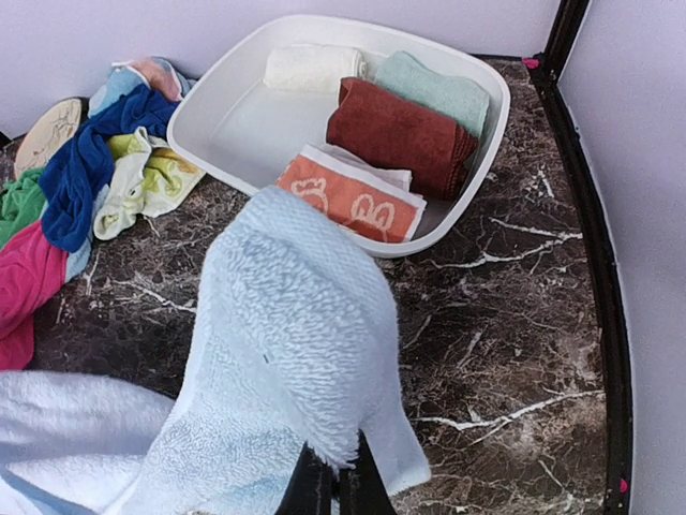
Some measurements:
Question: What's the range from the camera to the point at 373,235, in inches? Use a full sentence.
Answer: The camera is separated from the point at 373,235 by 12.8 inches.

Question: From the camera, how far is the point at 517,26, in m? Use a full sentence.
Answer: The point at 517,26 sits 0.437 meters from the camera.

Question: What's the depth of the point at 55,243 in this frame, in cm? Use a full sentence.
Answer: The point at 55,243 appears at a camera distance of 40.4 centimeters.

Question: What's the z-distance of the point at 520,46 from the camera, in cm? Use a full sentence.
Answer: The z-distance from the camera to the point at 520,46 is 47.1 centimeters.

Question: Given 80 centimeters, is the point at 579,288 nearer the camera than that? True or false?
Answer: True.

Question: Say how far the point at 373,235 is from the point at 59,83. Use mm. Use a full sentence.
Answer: Between the point at 373,235 and the point at 59,83, the distance is 684 millimeters.

